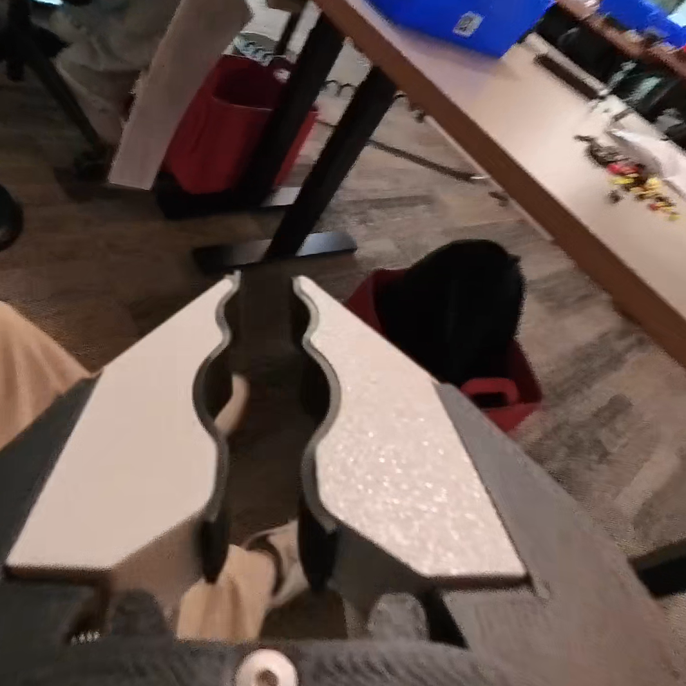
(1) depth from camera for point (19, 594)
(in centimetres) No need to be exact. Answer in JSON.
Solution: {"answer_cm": 6}
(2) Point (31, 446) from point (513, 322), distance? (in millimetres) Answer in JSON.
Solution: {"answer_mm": 1228}
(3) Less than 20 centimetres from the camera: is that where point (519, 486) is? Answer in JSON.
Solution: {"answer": true}
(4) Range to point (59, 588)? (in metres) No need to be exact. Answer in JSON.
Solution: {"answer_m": 0.06}
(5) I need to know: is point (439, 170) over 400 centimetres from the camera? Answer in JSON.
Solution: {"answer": false}
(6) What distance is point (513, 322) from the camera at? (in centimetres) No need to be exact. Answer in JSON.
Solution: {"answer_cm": 123}
